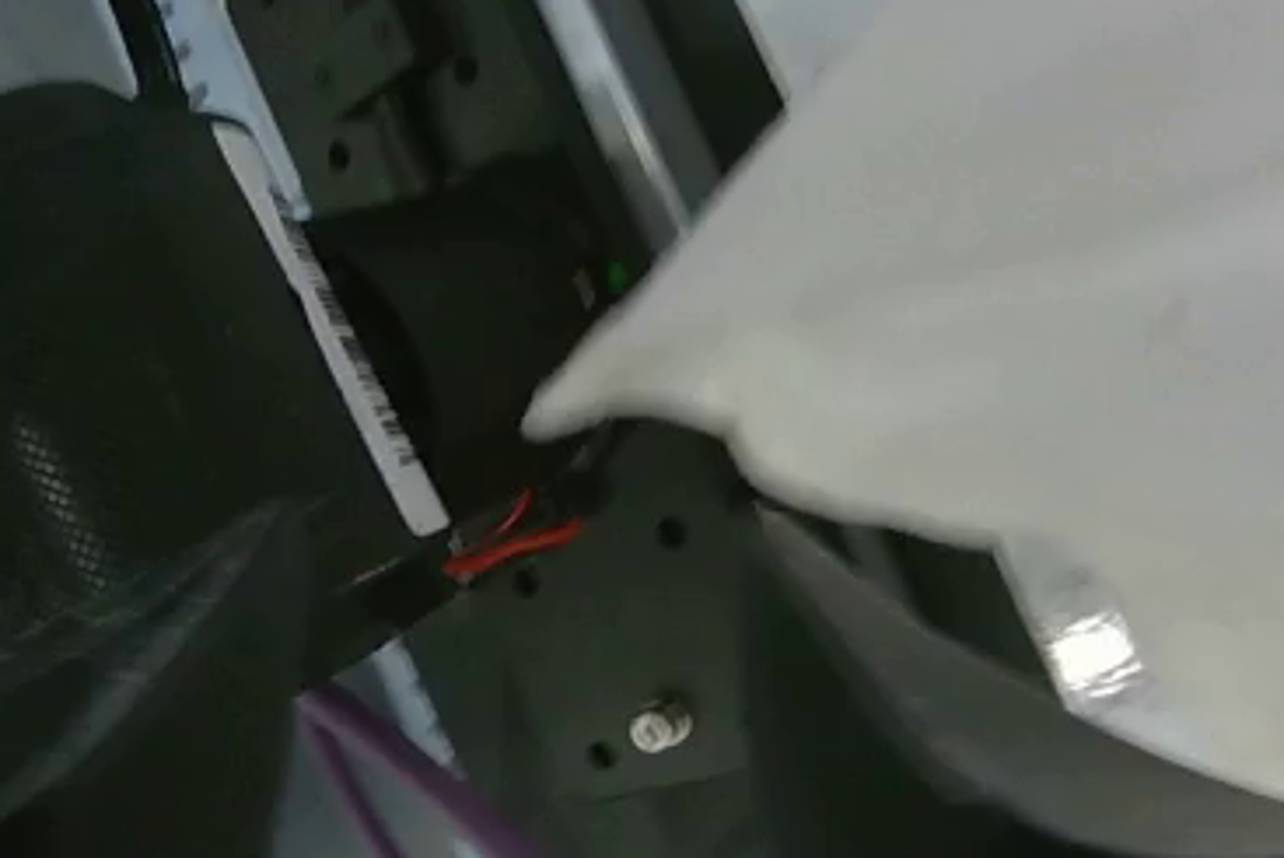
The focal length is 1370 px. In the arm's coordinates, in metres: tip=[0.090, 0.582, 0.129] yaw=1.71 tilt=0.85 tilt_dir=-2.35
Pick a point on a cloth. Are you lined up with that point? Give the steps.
Cloth: pixel (1205, 250)
Spot straight below the gripper: (895, 345)
Error right in the picture: about 0.048 m
Error up in the picture: about 0.021 m
Picture right, in the arm's axes = (cos(yaw), sin(yaw)) = (cos(1.71), sin(1.71)) = (-0.139, 0.990)
Picture up, in the arm's axes = (-sin(yaw), cos(yaw)) = (-0.990, -0.139)
Move = error right * picture right + error up * picture up = 0.048 * (-0.139, 0.990) + 0.021 * (-0.990, -0.139) = (-0.027, 0.045) m
Goal = tip + move = (0.090, 0.582) + (-0.027, 0.045) = (0.063, 0.627) m
Distance to move = sqrt((-0.027)^2 + 0.045^2) = 0.052 m
Lined up (within 0.02 m)? 0.052 >= 0.02, so no
